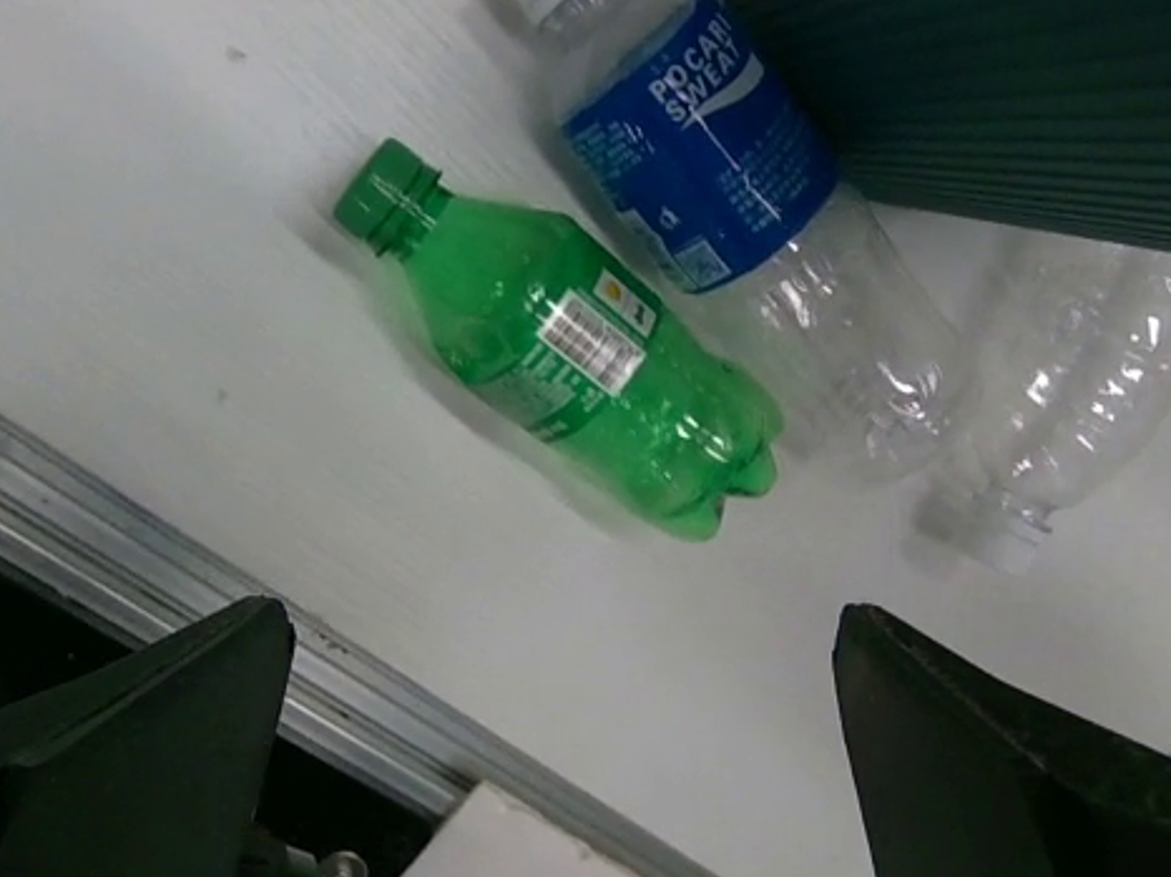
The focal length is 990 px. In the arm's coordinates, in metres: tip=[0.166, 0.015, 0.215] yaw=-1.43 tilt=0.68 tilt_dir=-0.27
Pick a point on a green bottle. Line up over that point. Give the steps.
Green bottle: pixel (571, 363)
Going straight down, the gripper lands at: (397, 405)
Error right in the picture: about 0.045 m
Error up in the picture: about 0.020 m
Picture right, in the arm's axes = (cos(yaw), sin(yaw)) = (cos(-1.43), sin(-1.43)) = (0.140, -0.990)
Picture up, in the arm's axes = (-sin(yaw), cos(yaw)) = (0.990, 0.140)
Move = error right * picture right + error up * picture up = 0.045 * (0.140, -0.990) + 0.020 * (0.990, 0.140) = (0.026, -0.042) m
Target = tip + move = (0.166, 0.015) + (0.026, -0.042) = (0.192, -0.027) m
Distance to move = sqrt(0.026^2 + (-0.042)^2) = 0.049 m
Lined up to begin with (within 0.02 m)? 0.049 >= 0.02, so no
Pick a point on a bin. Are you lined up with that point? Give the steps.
Bin: pixel (1064, 49)
Going straight down, the gripper lands at: (397, 405)
Error right in the picture: about 0.111 m
Error up in the picture: about 0.091 m
Picture right, in the arm's axes = (cos(yaw), sin(yaw)) = (cos(-1.43), sin(-1.43)) = (0.140, -0.990)
Picture up, in the arm's axes = (-sin(yaw), cos(yaw)) = (0.990, 0.140)
Move = error right * picture right + error up * picture up = 0.111 * (0.140, -0.990) + 0.091 * (0.990, 0.140) = (0.106, -0.097) m
Target = tip + move = (0.166, 0.015) + (0.106, -0.097) = (0.272, -0.082) m
Distance to move = sqrt(0.106^2 + (-0.097)^2) = 0.144 m
Lined up (within 0.02 m)? 0.144 >= 0.02, so no
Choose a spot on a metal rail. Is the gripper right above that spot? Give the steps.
Metal rail: pixel (182, 581)
Going straight down, the gripper lands at: (397, 405)
Error right in the picture: about -0.076 m
Error up in the picture: about -0.058 m
Picture right, in the arm's axes = (cos(yaw), sin(yaw)) = (cos(-1.43), sin(-1.43)) = (0.140, -0.990)
Picture up, in the arm's axes = (-sin(yaw), cos(yaw)) = (0.990, 0.140)
Move = error right * picture right + error up * picture up = -0.076 * (0.140, -0.990) + (-0.058) * (0.990, 0.140) = (-0.068, 0.067) m
Target = tip + move = (0.166, 0.015) + (-0.068, 0.067) = (0.098, 0.082) m
Distance to move = sqrt((-0.068)^2 + 0.067^2) = 0.095 m
Lined up (within 0.02 m)? 0.095 >= 0.02, so no
